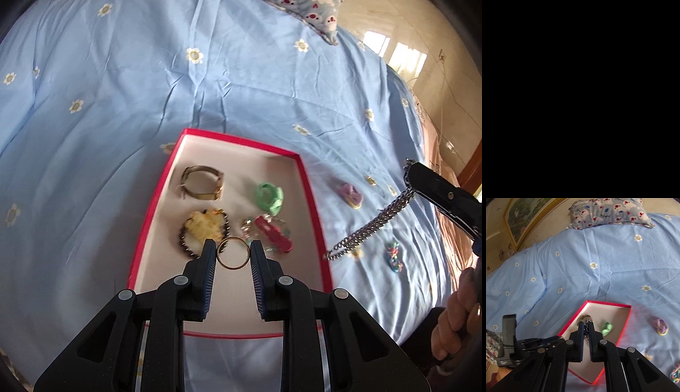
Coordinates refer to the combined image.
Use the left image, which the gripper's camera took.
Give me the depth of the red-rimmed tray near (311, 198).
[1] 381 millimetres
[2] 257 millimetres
2
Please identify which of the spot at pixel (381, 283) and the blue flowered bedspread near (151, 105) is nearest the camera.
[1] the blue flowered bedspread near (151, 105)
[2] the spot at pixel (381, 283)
2
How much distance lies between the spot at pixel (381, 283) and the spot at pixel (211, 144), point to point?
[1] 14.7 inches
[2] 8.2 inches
1
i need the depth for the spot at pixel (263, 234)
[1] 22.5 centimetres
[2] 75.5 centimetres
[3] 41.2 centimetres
1
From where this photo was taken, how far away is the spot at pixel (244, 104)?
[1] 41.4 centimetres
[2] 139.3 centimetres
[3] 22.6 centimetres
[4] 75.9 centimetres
1
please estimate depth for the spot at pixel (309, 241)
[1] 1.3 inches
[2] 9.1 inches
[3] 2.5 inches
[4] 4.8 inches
2
